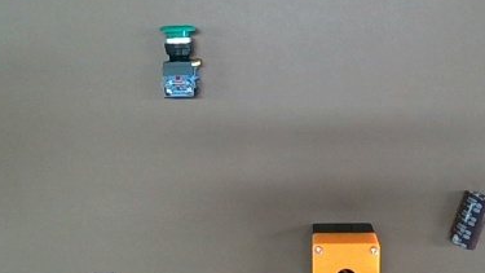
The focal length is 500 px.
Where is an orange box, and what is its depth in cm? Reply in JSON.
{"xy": [345, 251], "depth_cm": 53.8}
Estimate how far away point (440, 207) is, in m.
0.590
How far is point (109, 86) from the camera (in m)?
0.574
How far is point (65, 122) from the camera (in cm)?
58.1
